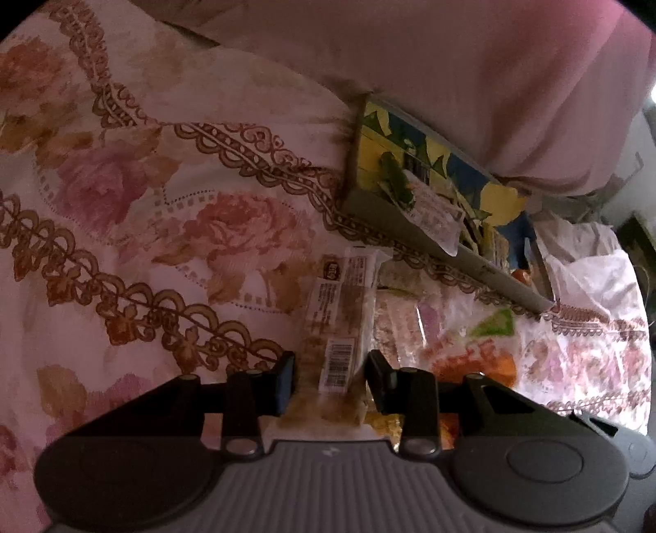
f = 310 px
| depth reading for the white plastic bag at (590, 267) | 19.6 inches. |
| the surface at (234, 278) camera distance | 8.2 inches. |
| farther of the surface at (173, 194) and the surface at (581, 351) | The surface at (581, 351). |
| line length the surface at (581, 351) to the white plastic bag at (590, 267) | 8.1 inches. |
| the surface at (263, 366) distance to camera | 7.5 inches. |
